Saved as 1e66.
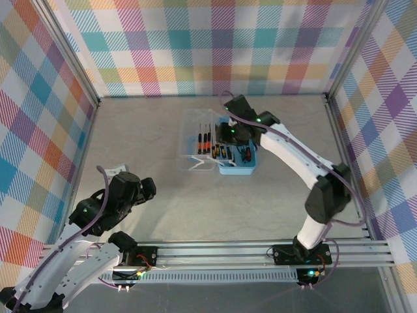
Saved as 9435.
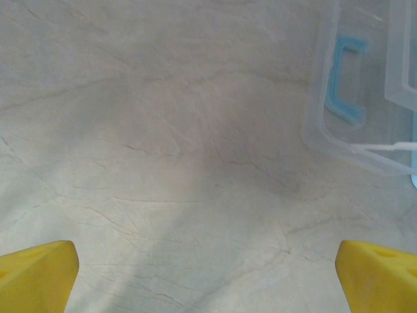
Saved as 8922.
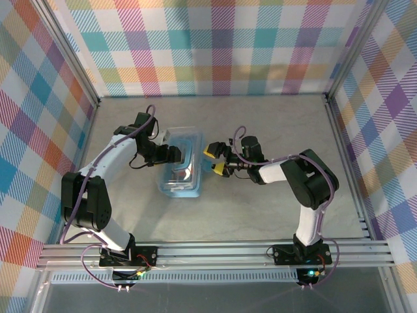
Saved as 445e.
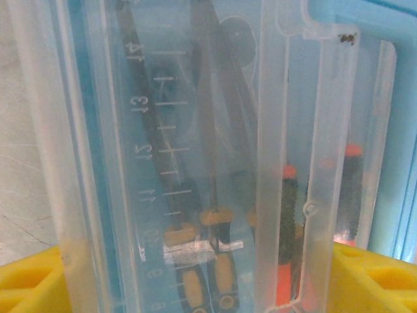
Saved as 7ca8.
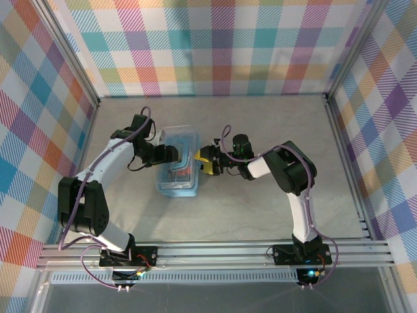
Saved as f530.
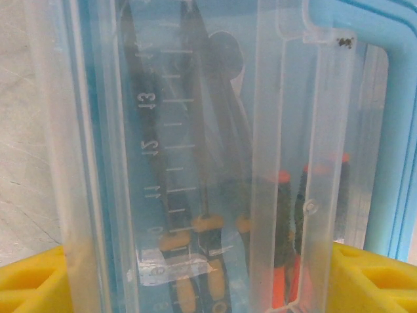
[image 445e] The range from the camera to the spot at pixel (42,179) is 0.158 m.
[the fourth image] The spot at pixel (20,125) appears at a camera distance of 0.147 m.
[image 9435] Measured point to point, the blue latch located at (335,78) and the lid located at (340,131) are 0.076 m apart.
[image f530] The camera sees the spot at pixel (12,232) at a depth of 0.149 m.
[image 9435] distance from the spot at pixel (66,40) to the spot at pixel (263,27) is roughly 0.246 m
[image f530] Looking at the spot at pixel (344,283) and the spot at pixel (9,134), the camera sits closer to the spot at pixel (344,283).
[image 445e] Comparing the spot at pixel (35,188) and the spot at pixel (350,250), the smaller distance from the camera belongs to the spot at pixel (350,250).
